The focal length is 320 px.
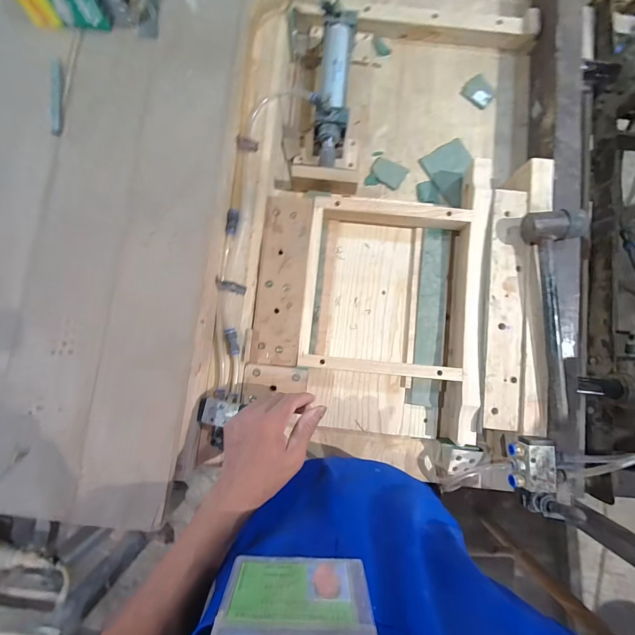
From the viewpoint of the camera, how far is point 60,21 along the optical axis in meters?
0.466

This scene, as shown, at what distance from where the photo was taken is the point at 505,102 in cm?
64.1

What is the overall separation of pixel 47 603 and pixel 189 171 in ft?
3.324

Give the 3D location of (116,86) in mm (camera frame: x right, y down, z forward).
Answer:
(-290, -334, 463)

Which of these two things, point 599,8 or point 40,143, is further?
point 599,8

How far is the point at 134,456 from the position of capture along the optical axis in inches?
16.25

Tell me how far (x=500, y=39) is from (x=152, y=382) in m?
0.879

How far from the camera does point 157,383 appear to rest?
433 millimetres

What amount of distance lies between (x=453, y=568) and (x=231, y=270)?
45.7 cm

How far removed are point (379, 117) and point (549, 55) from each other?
31.4 centimetres

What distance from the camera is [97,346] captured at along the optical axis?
16.31 inches

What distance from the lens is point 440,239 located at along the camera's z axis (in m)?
0.587

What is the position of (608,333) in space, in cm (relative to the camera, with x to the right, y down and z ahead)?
(52.6, 3.0, 57.8)

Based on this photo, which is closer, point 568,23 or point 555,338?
point 555,338

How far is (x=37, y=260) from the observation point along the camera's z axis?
0.431 meters

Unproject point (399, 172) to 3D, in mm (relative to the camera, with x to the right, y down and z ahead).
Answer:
(160, -283, 626)

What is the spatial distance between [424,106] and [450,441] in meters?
0.639

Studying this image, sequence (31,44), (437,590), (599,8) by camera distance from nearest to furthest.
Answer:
(437,590) < (31,44) < (599,8)

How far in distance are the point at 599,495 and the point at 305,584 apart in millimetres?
606

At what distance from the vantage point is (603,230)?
0.609 m

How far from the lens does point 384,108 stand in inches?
25.11

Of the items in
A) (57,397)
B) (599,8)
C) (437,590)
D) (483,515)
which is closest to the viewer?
(437,590)

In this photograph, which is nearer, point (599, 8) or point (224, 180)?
point (224, 180)
